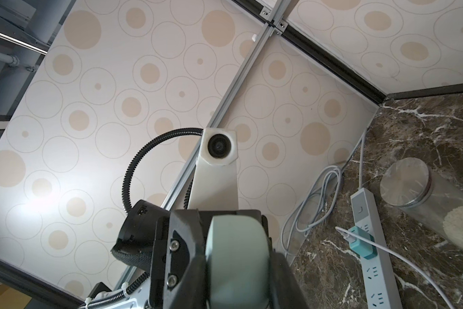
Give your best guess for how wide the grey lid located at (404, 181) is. About 6.3 cm
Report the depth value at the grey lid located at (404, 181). About 30.9 cm
